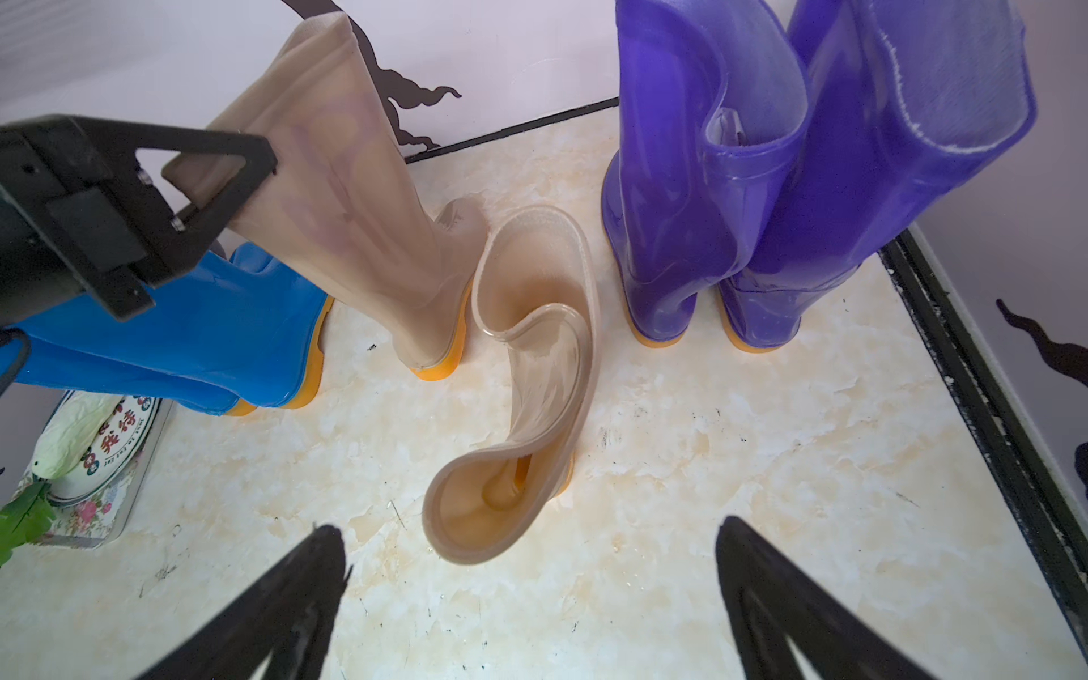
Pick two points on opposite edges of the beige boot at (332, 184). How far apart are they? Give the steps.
Real span ≈ 28.4 cm
Endpoints: (259, 78), (456, 365)
Span in pixels = √((456 - 259)² + (365 - 78)²) = 348 px
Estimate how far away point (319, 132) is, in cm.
24.7
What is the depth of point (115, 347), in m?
0.295
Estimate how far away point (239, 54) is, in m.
0.506
